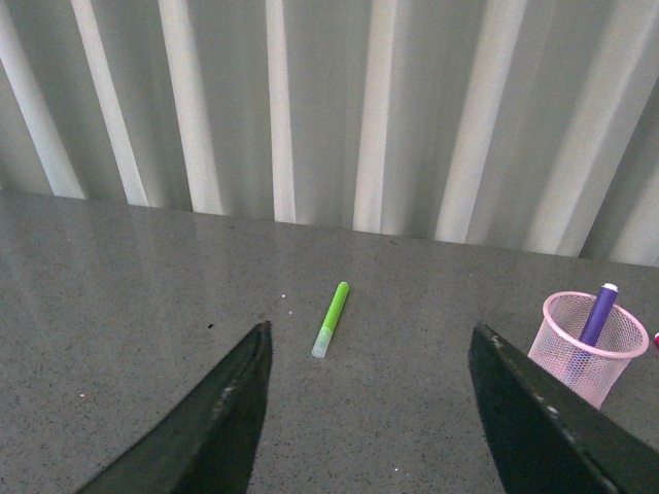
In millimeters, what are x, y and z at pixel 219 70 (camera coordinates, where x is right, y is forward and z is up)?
(-169, 629, 281)

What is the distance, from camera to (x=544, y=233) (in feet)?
2.24

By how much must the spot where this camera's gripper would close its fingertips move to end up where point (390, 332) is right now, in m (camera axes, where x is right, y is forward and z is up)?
(0.066, 0.400, -0.076)

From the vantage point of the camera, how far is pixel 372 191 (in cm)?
67.4

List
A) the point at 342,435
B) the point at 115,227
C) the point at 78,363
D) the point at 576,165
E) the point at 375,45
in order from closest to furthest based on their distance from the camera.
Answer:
1. the point at 342,435
2. the point at 78,363
3. the point at 375,45
4. the point at 576,165
5. the point at 115,227

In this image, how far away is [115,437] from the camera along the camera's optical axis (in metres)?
0.37

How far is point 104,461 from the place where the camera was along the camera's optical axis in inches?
13.76

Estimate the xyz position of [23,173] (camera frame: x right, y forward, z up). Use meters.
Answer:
(-0.597, 0.792, 0.155)

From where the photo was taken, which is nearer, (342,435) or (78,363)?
(342,435)

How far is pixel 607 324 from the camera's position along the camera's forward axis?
0.41 m

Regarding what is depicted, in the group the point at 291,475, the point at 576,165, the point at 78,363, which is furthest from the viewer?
the point at 576,165

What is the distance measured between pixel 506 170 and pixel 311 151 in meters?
0.31

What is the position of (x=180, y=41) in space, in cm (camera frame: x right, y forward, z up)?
(-21.5, 58.7, 30.5)

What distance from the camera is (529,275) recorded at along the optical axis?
2.063 feet

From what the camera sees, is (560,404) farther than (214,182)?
No

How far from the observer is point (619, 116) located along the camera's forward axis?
55.4cm

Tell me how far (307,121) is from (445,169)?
23.3 centimetres

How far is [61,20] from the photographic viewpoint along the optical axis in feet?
2.07

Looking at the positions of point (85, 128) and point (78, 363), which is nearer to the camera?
point (78, 363)

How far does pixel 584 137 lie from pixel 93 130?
0.81 meters

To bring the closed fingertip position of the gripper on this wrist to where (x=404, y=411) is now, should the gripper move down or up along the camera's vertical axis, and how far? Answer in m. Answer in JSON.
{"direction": "down", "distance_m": 0.136}

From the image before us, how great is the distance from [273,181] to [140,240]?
9.36 inches

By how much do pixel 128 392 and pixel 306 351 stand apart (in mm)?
188

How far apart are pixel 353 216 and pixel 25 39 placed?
22.99 inches

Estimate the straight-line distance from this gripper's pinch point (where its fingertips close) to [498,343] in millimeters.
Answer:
31

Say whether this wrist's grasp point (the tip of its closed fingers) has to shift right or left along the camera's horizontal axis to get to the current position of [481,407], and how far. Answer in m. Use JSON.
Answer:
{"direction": "right", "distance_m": 0.025}

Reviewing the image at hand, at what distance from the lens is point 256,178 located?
2.429 feet
